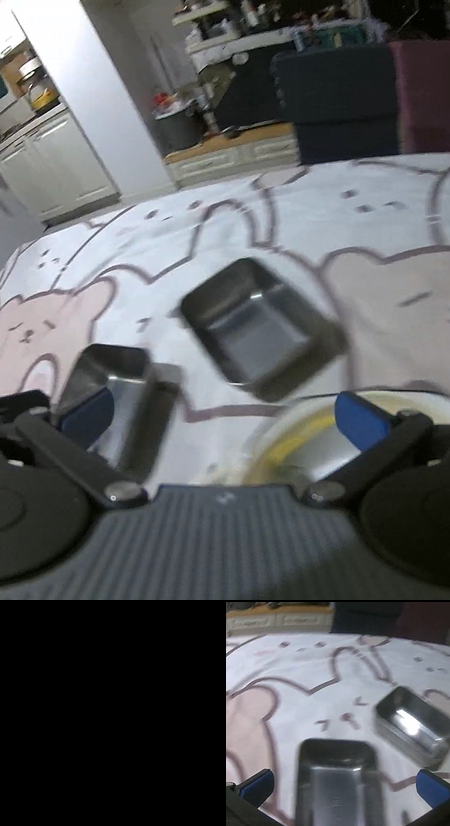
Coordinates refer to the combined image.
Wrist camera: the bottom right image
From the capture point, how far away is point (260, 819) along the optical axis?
2.61 inches

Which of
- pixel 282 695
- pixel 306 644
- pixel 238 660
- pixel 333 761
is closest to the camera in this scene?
pixel 333 761

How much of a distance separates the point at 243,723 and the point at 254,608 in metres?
1.946

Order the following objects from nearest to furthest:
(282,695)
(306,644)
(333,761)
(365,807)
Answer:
(365,807)
(333,761)
(282,695)
(306,644)

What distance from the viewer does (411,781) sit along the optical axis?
0.998 ft

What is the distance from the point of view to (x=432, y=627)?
76.77 inches

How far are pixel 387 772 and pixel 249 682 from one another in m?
0.309

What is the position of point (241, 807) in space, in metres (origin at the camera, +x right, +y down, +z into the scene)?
(-0.038, 0.036, 0.073)

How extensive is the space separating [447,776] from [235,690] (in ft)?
1.369

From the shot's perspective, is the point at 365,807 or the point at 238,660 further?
the point at 238,660

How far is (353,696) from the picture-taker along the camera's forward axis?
0.412 metres

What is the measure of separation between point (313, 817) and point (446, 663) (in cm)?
53.8

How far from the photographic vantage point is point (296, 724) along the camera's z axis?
35.1 centimetres

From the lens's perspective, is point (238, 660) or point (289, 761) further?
point (238, 660)

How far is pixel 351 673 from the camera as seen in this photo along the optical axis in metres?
0.458

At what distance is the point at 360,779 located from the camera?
29.9 cm

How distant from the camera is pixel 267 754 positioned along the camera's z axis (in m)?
0.309

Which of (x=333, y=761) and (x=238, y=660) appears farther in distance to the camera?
(x=238, y=660)

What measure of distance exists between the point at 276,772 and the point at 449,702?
15.13 inches

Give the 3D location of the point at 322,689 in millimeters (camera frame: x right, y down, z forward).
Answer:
(-29, -47, 413)

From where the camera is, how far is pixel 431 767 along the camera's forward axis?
31.6 cm

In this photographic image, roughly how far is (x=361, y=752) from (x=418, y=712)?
156 mm

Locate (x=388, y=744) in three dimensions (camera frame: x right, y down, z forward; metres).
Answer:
(0.083, 0.050, 0.347)
